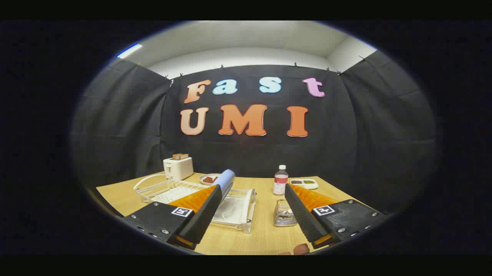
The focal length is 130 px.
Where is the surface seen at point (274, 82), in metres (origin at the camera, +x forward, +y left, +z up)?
(0.875, -0.200, 0.554)

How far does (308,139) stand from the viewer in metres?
0.829

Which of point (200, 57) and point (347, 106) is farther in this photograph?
point (200, 57)

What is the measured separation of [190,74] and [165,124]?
2.019ft

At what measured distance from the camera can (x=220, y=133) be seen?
916 millimetres

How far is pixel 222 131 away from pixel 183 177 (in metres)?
0.469

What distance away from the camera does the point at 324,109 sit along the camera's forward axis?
814mm

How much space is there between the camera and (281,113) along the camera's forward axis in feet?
2.823

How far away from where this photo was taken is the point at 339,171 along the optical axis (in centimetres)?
77.8

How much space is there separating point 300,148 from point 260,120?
36.7 cm

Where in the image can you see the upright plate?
[227,180]

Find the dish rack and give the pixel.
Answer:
[246, 214]

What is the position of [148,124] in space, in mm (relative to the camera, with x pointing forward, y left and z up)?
(875, 915, 189)

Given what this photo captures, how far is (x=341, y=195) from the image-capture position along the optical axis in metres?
0.446

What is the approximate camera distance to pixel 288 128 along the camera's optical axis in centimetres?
85.0

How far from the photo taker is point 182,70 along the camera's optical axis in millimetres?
1074

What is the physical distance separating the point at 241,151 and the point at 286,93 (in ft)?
1.985
